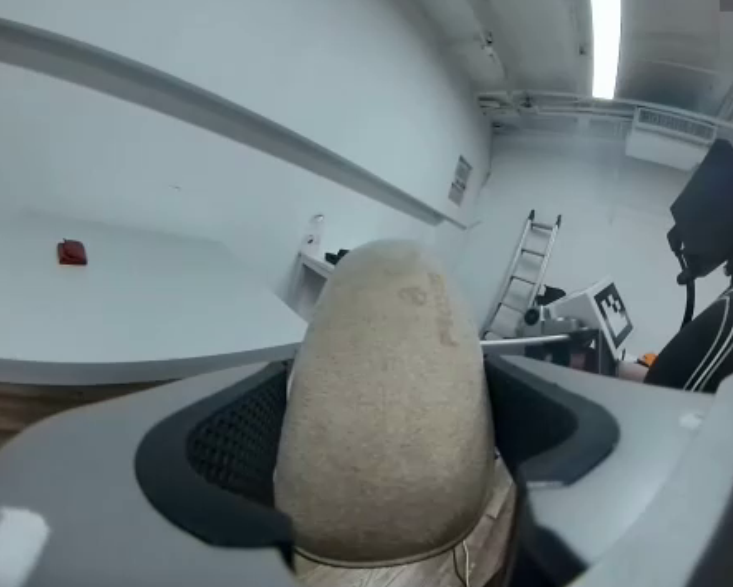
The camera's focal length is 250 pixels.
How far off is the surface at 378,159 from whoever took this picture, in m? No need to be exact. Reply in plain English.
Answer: The camera is 1.4 m from the surface at 378,159.
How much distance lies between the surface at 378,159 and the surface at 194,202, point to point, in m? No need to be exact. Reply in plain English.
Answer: About 1.1 m apart.
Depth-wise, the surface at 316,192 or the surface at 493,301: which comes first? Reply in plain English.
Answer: The surface at 316,192.
